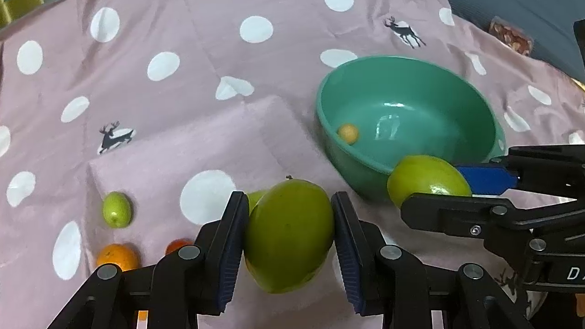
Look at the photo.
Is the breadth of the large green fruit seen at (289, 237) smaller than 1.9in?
yes

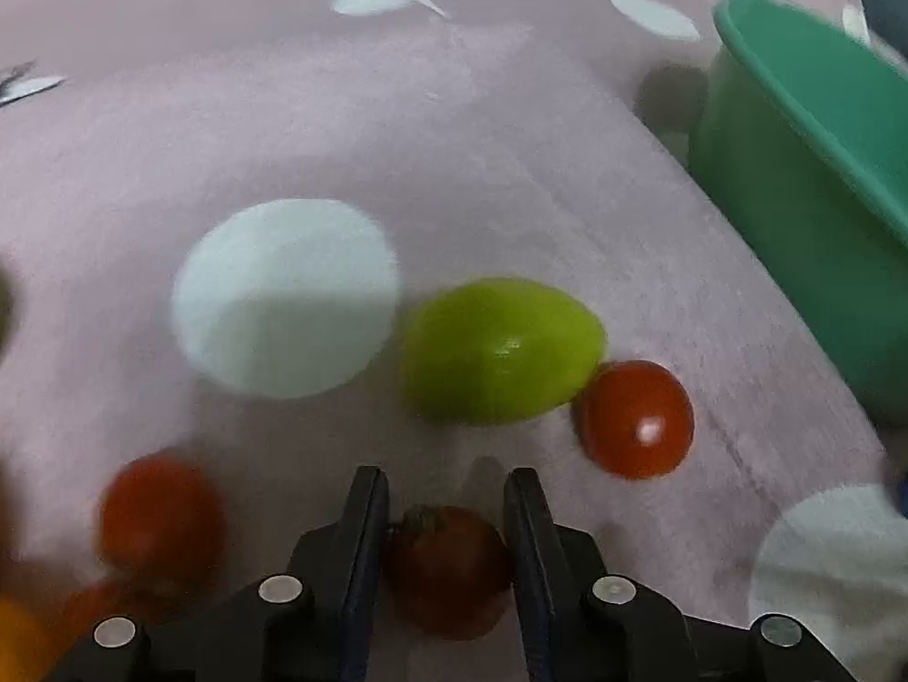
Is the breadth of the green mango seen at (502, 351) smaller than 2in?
yes

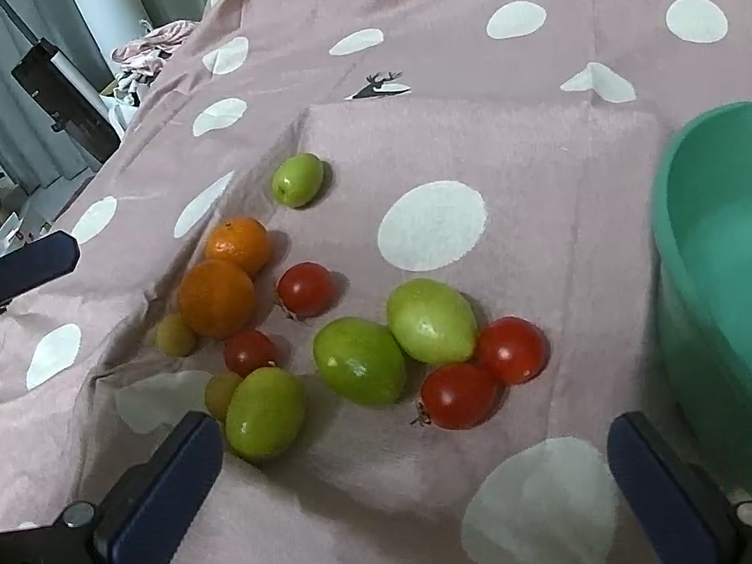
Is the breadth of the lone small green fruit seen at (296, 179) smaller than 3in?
yes

